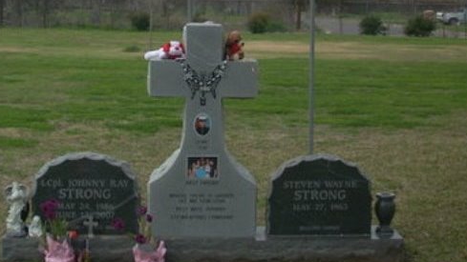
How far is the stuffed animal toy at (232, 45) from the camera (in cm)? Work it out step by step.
Opposite edges: (233, 30), (233, 60)
True span ≈ 23.8 cm
Span in pixels = 60 - 30 = 30 px
Focal length ≈ 840 px
Depth = focal length * true span / span in pixels = 840 * 23.8 / 30 = 666.4 cm
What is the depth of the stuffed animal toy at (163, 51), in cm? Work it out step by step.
Opposite edges: (144, 53), (185, 51)
True span ≈ 32.0 cm
Span in pixels = sqrt((185 - 144)^2 + (53 - 51)^2) = 41 px
Depth = focal length * true span / span in pixels = 840 * 32.0 / 41 = 655.6 cm
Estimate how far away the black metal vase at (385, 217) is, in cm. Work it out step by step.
Opposite edges: (385, 192), (385, 237)
True span ≈ 34.7 cm
Span in pixels = 237 - 192 = 45 px
Depth = focal length * true span / span in pixels = 840 * 34.7 / 45 = 647.7 cm
